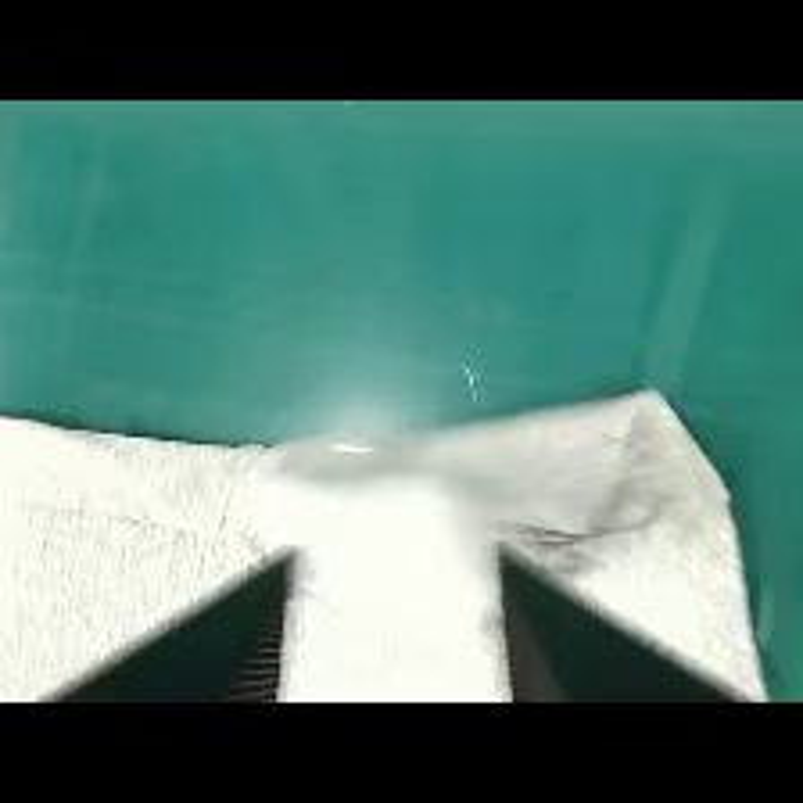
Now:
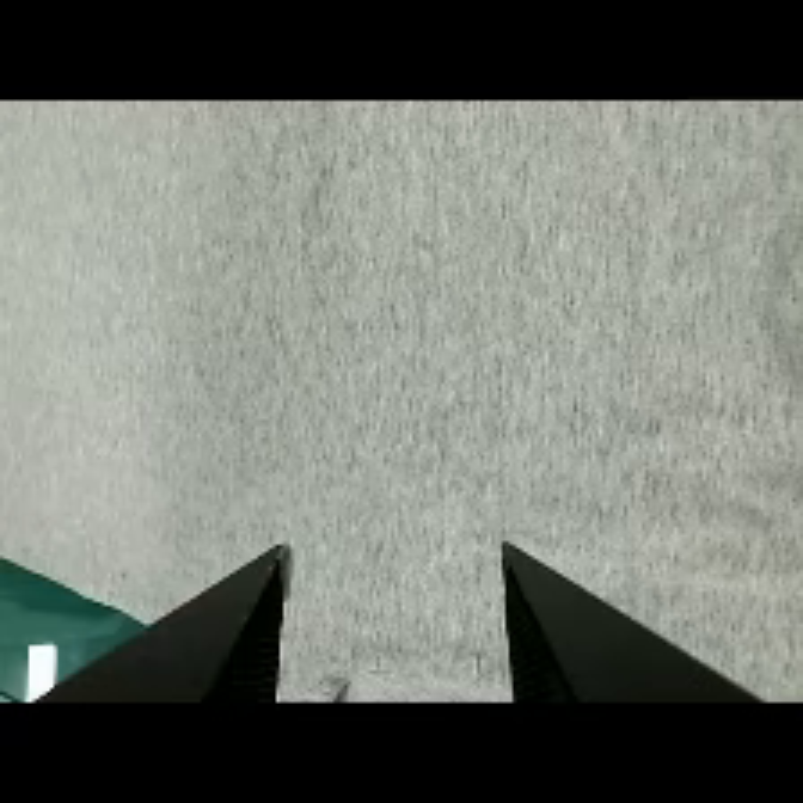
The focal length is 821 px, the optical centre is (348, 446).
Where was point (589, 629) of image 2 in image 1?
on the gripper
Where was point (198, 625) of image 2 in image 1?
on the gripper
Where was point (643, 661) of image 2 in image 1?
on the gripper
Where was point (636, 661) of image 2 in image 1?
on the gripper
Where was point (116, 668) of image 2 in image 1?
on the gripper
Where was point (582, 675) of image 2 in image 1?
on the gripper
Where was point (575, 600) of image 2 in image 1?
on the gripper
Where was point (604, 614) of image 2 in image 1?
on the gripper
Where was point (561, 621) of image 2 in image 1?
on the gripper
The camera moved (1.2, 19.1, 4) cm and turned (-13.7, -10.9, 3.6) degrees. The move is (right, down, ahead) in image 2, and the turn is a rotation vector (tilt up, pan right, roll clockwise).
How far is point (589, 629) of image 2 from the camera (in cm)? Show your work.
Match in image 1: it moves with the camera, so can't triangulate
Estimated depth ≈ 12.9 cm
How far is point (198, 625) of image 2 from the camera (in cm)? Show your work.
Match in image 1: it moves with the camera, so can't triangulate
Estimated depth ≈ 12.5 cm
